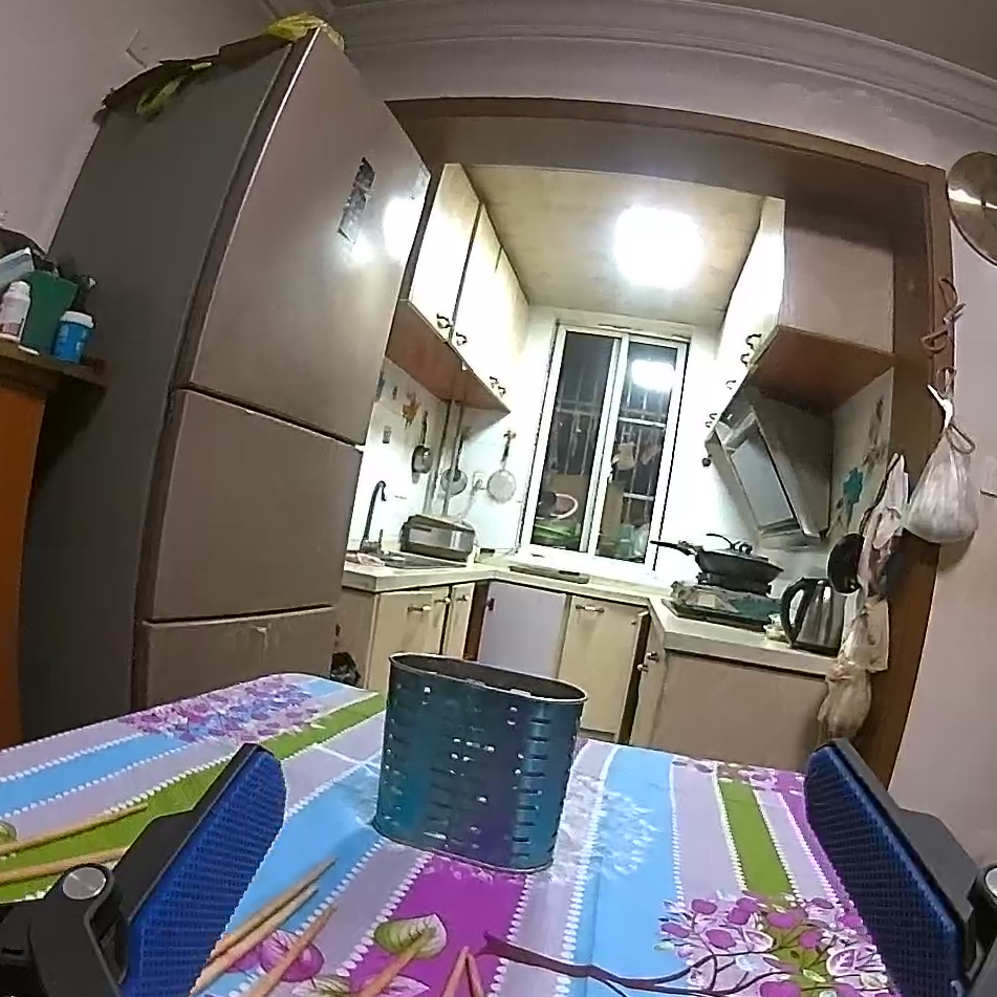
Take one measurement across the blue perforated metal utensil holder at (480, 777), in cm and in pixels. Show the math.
Real size: about 14.2 cm
Edges: (383, 746), (569, 781)
Size in the image = sqrt((569 - 383)^2 + (781 - 746)^2) = 189 px
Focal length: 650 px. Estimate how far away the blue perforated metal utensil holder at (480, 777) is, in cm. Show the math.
Distance from the camera = focal length * real size / size in the image = 650 * 14.2 / 189 = 48.8 cm
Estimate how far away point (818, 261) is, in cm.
157.9
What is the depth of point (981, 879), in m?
0.064
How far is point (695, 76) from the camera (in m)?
1.349
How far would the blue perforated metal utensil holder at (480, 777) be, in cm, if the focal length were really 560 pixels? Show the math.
Distance from the camera = focal length * real size / size in the image = 560 * 14.2 / 189 = 42.1 cm
